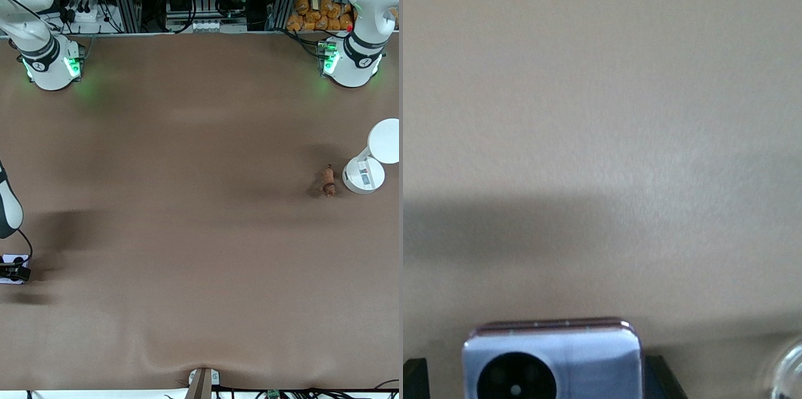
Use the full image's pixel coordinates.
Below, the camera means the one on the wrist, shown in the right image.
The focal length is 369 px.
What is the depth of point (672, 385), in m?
0.123
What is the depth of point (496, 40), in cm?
15.6
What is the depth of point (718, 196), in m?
0.160
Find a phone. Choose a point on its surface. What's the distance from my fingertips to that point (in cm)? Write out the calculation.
Where the fingertips would meet: at (536, 363), depth ≈ 16.4 cm
Phone: at (552, 391), depth ≈ 15.0 cm
Forward = object depth - fingertip depth = 15.0 - 16.4 = -1.4 cm
Right of the fingertips ≈ 0.7 cm
Down from the fingertips ≈ 0.7 cm
Straight-line distance = √(forward² + right² + down²) = √((-1.4)² + 0.7² + 0.7²) = 1.7 cm
